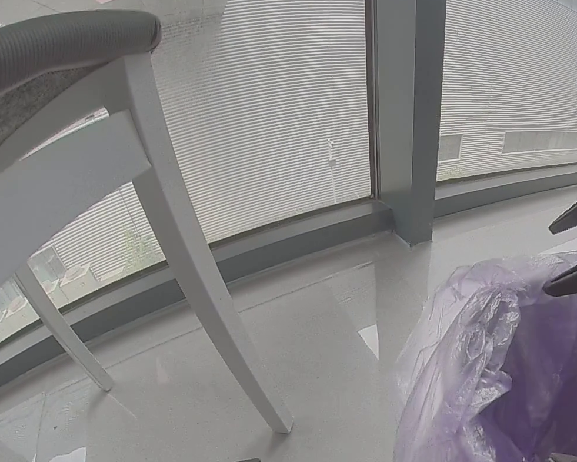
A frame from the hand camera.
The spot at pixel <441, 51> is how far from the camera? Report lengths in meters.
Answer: Roughly 0.489 meters from the viewpoint.
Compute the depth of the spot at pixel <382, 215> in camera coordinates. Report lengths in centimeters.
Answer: 70.5 centimeters, roughly.
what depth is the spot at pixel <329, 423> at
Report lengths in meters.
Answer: It's about 0.352 meters away.
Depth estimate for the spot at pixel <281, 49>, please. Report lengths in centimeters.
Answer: 59.6 centimeters or so.
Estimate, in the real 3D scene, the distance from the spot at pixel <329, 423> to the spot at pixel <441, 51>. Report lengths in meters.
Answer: Around 0.641 meters, point to point.
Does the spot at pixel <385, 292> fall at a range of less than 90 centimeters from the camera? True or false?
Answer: true
